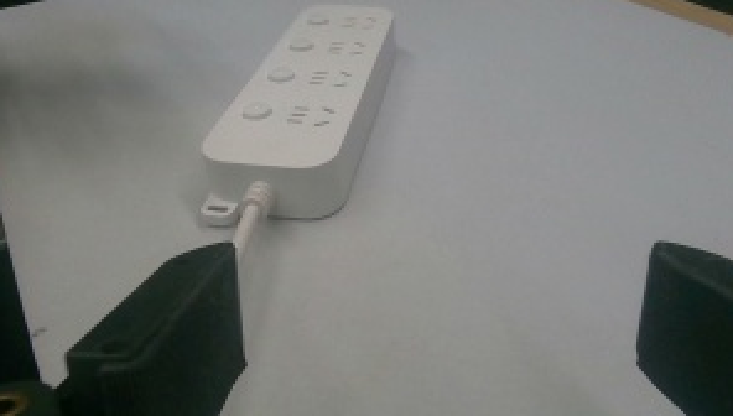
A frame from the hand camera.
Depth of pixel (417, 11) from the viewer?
0.475m
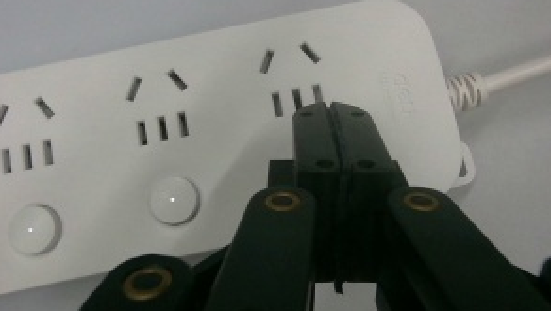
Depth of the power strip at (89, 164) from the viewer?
0.127m
